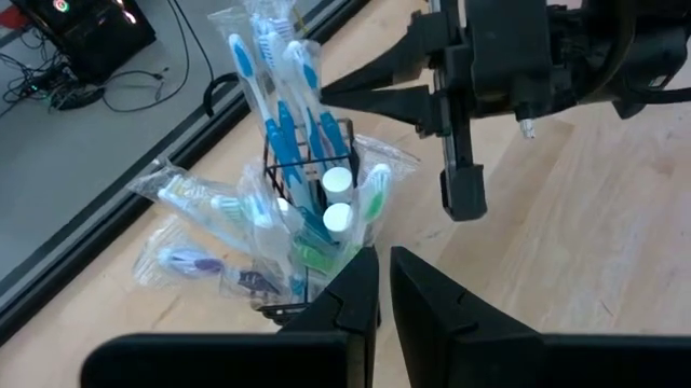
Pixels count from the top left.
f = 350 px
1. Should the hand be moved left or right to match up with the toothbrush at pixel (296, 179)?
left
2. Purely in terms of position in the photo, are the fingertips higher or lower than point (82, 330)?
higher
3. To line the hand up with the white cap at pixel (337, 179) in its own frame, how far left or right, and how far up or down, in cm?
left: 1.9 and down: 2.0
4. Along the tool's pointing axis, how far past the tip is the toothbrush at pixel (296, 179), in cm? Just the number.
16.8
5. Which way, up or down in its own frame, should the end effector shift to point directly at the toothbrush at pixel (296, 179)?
down
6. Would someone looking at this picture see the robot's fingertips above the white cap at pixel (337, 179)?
no
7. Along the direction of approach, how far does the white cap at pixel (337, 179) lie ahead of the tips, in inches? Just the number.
5.9
